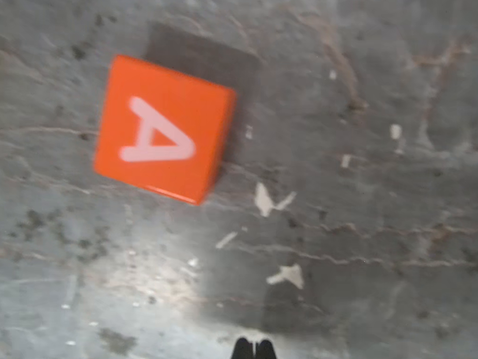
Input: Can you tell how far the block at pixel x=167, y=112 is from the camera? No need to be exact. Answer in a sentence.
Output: It's about 3in away.
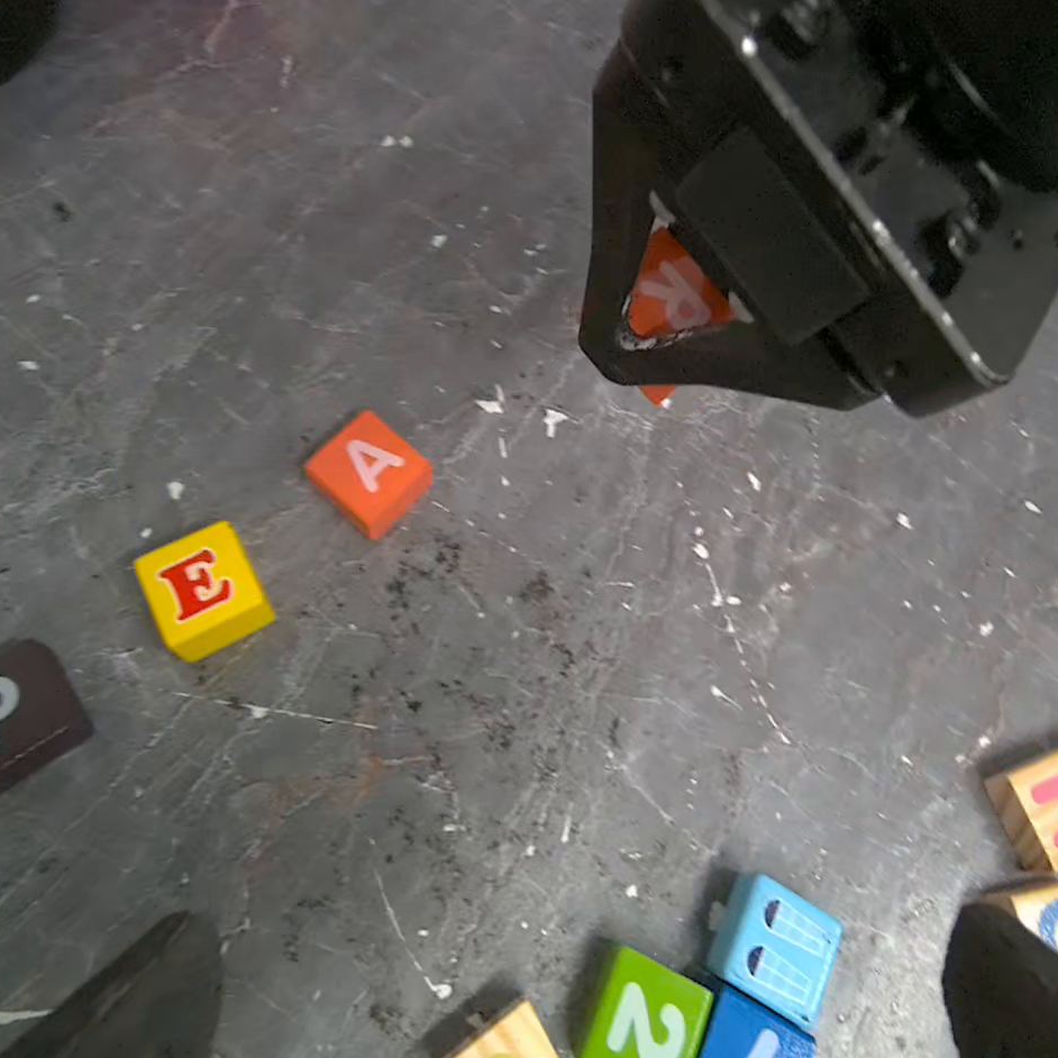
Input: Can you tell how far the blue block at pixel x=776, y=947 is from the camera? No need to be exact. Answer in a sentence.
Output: It's about 8in away.
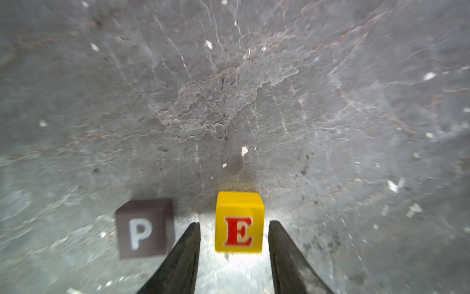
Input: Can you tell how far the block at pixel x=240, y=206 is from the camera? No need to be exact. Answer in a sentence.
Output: It's about 4in away.
